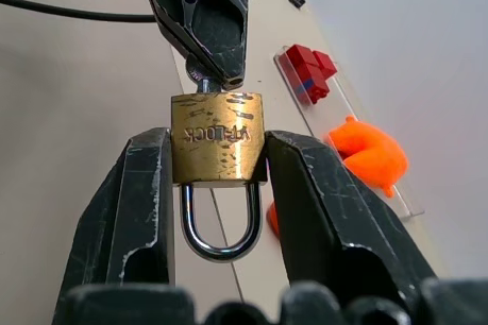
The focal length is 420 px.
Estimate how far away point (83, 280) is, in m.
0.066
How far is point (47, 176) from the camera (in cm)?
24.4
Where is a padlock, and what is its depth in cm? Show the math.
Position in the image: (217, 127)
Edge pixels: (215, 93), (224, 261)
Size in pixels = sqrt((224 - 215)**2 + (261 - 93)**2) = 168 px
Actual size ~ 4.3 cm
Depth = focal length * actual size / size in pixels = 420 * 4.3 / 168 = 10.8 cm
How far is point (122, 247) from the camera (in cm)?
6.4
